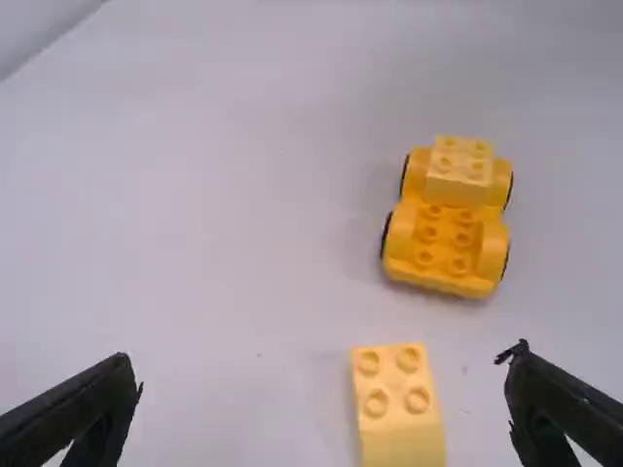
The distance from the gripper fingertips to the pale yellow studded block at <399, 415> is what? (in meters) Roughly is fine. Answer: Roughly 0.06 m
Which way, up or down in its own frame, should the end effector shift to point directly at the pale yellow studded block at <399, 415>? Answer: Down
